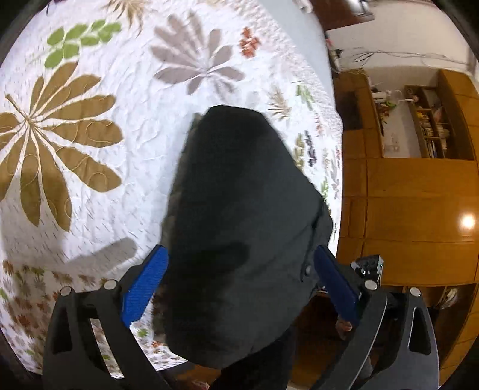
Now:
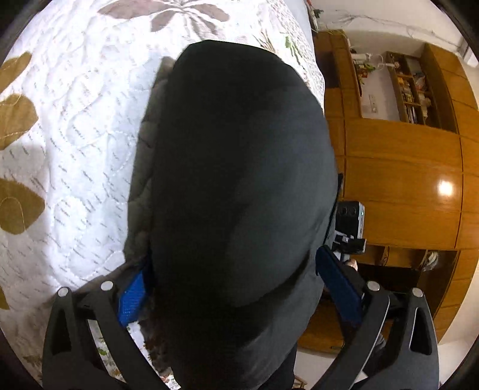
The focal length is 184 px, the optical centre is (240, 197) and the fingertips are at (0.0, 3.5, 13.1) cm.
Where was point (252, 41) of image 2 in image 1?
[262, 95]
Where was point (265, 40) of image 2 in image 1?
[275, 92]
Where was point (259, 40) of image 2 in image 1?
[269, 93]
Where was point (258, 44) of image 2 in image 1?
[267, 98]
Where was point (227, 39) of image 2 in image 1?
[241, 96]
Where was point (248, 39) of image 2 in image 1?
[259, 94]
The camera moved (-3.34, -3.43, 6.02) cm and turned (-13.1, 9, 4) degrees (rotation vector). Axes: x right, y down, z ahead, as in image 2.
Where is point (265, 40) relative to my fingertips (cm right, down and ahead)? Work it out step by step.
Same point in image 1: (275, 92)
Lens distortion: too large to triangulate
Depth by eye ≈ 19.1 cm
Right of the camera ≈ 3.6 cm
Down from the camera ≈ -22.4 cm
From the fingertips = (right, down, depth) - fingertips = (3.6, -22.4, 19.1) - (0.0, 3.5, 13.1) = (3.6, -25.9, 6.0) cm
Between the fingers? no
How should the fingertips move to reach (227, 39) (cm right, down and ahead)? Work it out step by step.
Same point in image 1: (241, 96)
Lens distortion: too large to triangulate
Depth by eye ≈ 13.1 cm
Right of the camera ≈ -1.3 cm
Down from the camera ≈ -15.5 cm
From the fingertips = (right, down, depth) - fingertips = (-1.3, -15.5, 13.1) - (0.0, 3.5, 13.1) = (-1.3, -19.0, 0.0) cm
Between the fingers? no
